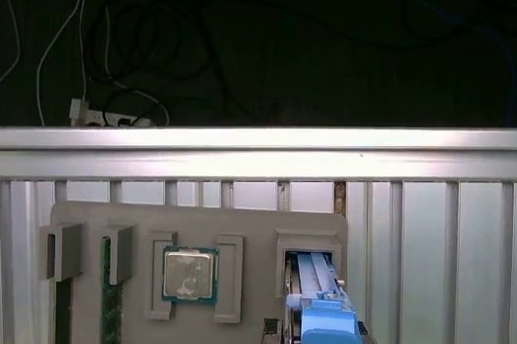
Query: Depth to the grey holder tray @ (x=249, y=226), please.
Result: 26.8 cm.
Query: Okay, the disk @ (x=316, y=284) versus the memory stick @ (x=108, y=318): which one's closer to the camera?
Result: The disk.
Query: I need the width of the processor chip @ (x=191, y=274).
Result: 3.7 cm.
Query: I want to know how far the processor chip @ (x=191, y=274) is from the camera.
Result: 25.5 cm.
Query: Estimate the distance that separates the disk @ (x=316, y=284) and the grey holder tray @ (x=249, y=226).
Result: 10.6 cm.
